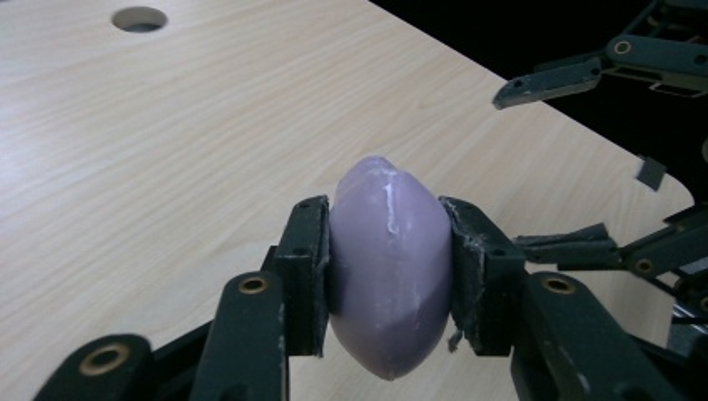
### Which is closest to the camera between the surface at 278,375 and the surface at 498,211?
surface at 278,375

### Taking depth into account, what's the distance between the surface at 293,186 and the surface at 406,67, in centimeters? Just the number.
22.0

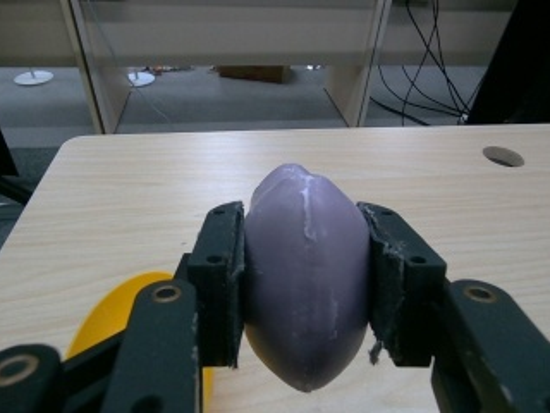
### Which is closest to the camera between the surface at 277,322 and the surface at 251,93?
surface at 277,322

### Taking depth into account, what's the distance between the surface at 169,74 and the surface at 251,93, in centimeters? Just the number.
68.1

